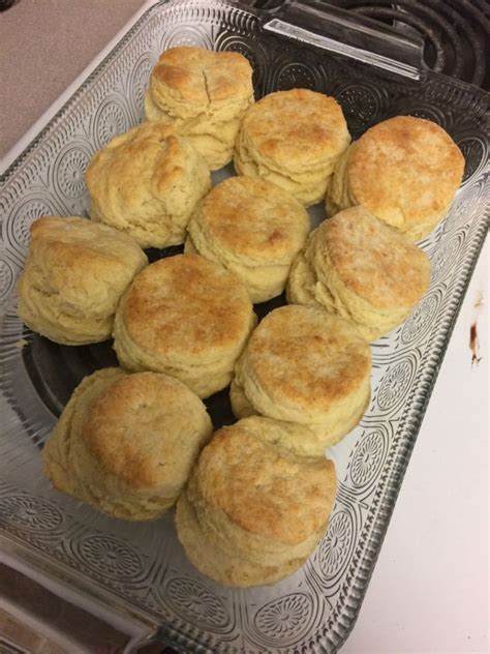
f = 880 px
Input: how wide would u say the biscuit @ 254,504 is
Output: Approximately 5.9 cm.
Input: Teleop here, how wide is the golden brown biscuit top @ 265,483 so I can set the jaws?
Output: Approximately 5.8 cm.
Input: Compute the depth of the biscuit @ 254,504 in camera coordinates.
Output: Approximately 35.7 cm.
